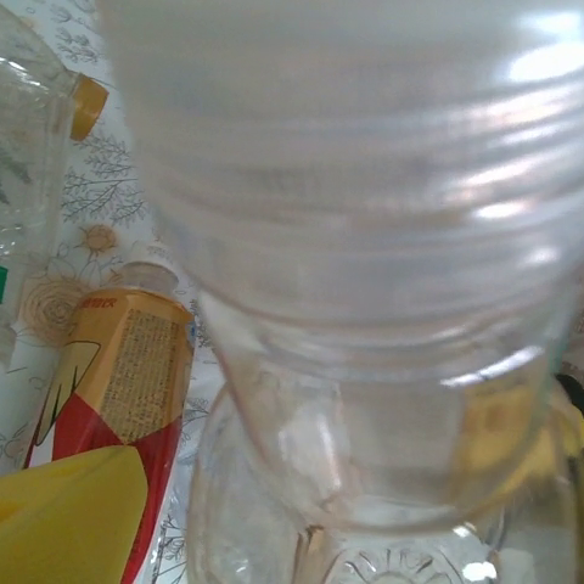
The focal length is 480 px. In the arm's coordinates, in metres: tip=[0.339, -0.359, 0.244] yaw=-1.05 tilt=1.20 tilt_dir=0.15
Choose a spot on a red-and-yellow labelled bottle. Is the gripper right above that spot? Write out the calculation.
Red-and-yellow labelled bottle: at (114, 377)
Going straight down, the gripper lands at: (58, 555)
Gap right in the picture ≈ -0.014 m (measured in the arm's xy plane; from this camera angle, the point appears right of the landing spot)
Gap up in the picture ≈ 0.068 m
Picture right, in the arm's axes = (cos(yaw), sin(yaw)) = (cos(-1.05), sin(-1.05)) = (0.498, -0.867)
Picture up, in the arm's axes = (-sin(yaw), cos(yaw)) = (0.867, 0.498)
Move = gap right × picture right + gap up × picture up = -0.014 × (0.498, -0.867) + 0.068 × (0.867, 0.498) = (0.052, 0.046) m
Goal = tip + move = (0.339, -0.359) + (0.052, 0.046) = (0.391, -0.313) m
Distance to move = √(0.052² + 0.046²) = 0.069 m
Lined up (within 0.02 m)? 0.069 ≥ 0.02, so no
